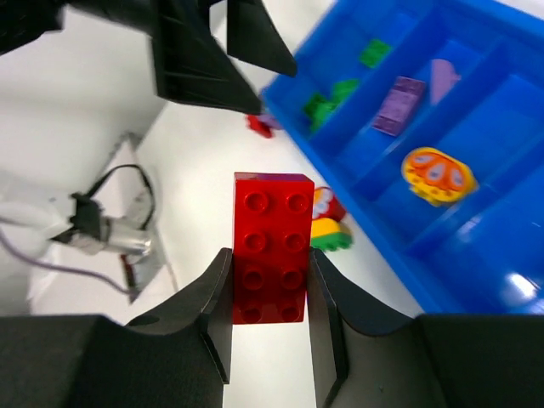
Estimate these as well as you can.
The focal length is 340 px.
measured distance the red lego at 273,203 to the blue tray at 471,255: 24.8 cm
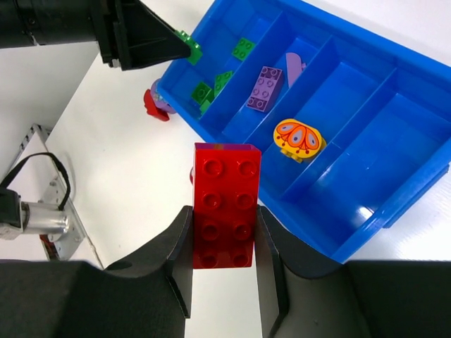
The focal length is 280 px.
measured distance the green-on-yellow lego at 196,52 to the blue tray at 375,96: 21.6 cm
